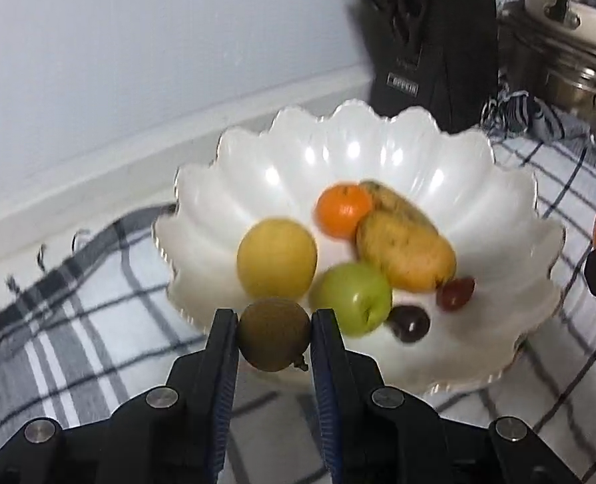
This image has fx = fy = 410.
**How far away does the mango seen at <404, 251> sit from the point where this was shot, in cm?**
It's about 27.4 cm away.

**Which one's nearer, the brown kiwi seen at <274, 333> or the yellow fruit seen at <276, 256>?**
The brown kiwi is closer.

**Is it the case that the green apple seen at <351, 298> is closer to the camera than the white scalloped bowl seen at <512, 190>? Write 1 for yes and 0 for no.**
1

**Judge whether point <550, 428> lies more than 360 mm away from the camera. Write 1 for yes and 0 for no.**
0

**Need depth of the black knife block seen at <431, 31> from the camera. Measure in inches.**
Roughly 13.5 in.

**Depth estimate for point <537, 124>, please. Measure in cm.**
Point <537, 124> sits about 43.8 cm away.

